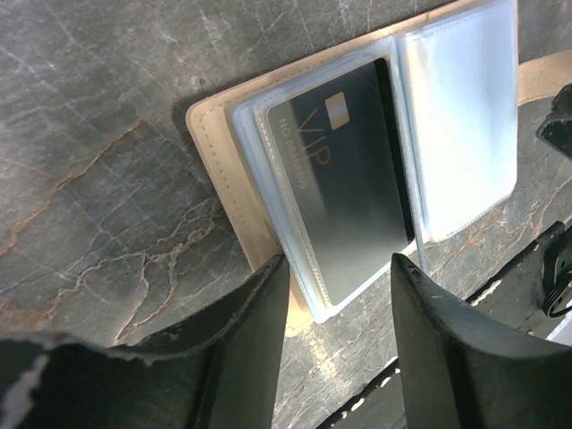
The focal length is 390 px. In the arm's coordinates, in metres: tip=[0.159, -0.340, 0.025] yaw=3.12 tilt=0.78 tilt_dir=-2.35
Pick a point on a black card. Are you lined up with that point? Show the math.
Black card: pixel (327, 125)
Going straight down, the gripper lands at: (329, 258)
Offset right in the picture: about 0.000 m
Offset up in the picture: about 0.052 m
Picture right, in the arm's axes = (cos(yaw), sin(yaw)) = (cos(3.12), sin(3.12)) = (-1.000, 0.022)
Picture up, in the arm's axes = (-sin(yaw), cos(yaw)) = (-0.022, -1.000)
Move = offset right * picture right + offset up * picture up = 0.000 * (-1.000, 0.022) + 0.052 * (-0.022, -1.000) = (-0.001, -0.052) m
New position = tip + move = (0.159, -0.340) + (-0.001, -0.052) = (0.158, -0.392) m
Distance to move = sqrt((-0.001)^2 + (-0.052)^2) = 0.052 m
Lined up (within 0.02 m)? 0.052 >= 0.02, so no
